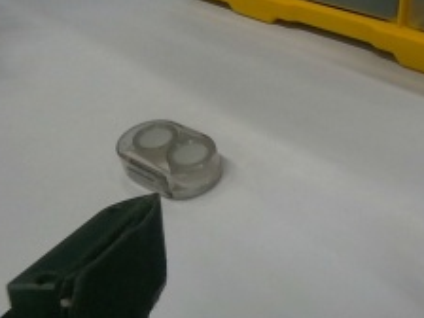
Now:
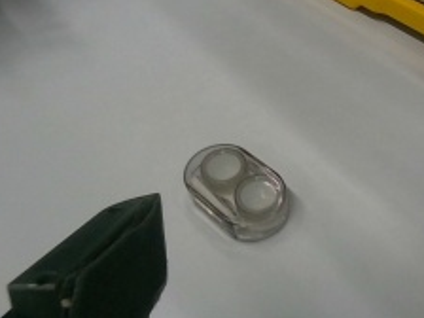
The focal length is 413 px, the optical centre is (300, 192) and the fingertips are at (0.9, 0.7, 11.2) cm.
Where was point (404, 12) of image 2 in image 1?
[312, 15]
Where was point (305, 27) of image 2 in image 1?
[228, 39]
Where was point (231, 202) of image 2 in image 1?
[164, 165]
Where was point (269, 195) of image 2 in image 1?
[201, 153]
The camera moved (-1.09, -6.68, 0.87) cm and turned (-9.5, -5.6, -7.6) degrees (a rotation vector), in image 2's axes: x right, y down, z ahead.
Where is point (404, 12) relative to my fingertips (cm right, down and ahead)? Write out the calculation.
Same point in image 1: (312, 15)
Lens distortion: small
Without the rotation = (312, 15) rotated by (9.5, 5.6, 7.6) degrees = (386, -69)
Disparity in y = -69 − 12 = -81 px
Pixels from centre = -69 − 192 = -261 px
Depth = (focal length × move down − pixels from centre × move ahead) / disparity = (413 × (-6.68) − (-261) × 0.87) / (-81) = (-2758.84 − (-227.07)) / (-81) = -2531.77 / (-81) = 31.3 cm
Right of the camera = (x − centre x) × depth / focal length = (404 − 300) × 31.3 / 413 = 7.9 cm
Down from the camera = (y − centre y) × depth / focal length = (12 − 192) × 31.3 / 413 = -13.6 cm
Offset = (right, down, depth) − fingertips = (7.9, -13.6, 31.3) − (0.9, 0.7, 11.2) = (7.0, -14.3, 20.1) cm
Is that point where the fingertips would close? no
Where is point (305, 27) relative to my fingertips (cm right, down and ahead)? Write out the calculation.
Same point in image 1: (228, 39)
Lens distortion: small
Without the rotation = (228, 39) rotated by (9.5, 5.6, 7.6) degrees = (292, -49)
Disparity in y = -49 − 27 = -76 px
Pixels from centre = -49 − 192 = -241 px
Depth = (focal length × move down − pixels from centre × move ahead) / disparity = (413 × (-6.68) − (-241) × 0.87) / (-76) = (-2758.84 − (-209.67)) / (-76) = -2549.17 / (-76) = 33.5 cm
Right of the camera = (x − centre x) × depth / focal length = (305 − 300) × 33.5 / 413 = 0.4 cm
Down from the camera = (y − centre y) × depth / focal length = (27 − 192) × 33.5 / 413 = -13.4 cm
Offset = (right, down, depth) − fingertips = (0.4, -13.4, 33.5) − (0.9, 0.7, 11.2) = (-0.5, -14.1, 22.3) cm
Is that point where the fingertips would close? no
